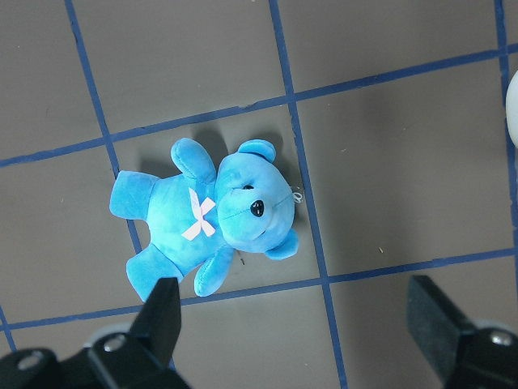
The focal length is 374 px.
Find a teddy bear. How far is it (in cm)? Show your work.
Pixel: (210, 218)
Opposite edges: (171, 147), (229, 268)
Apparent span = sqrt((229 - 171)^2 + (268 - 147)^2) = 134 px
True span ≈ 15.4 cm
Depth = focal length * true span / apparent span = 374 * 15.4 / 134 = 43.0 cm
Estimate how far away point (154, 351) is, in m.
0.108
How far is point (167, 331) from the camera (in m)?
0.121
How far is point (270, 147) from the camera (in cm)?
43.4
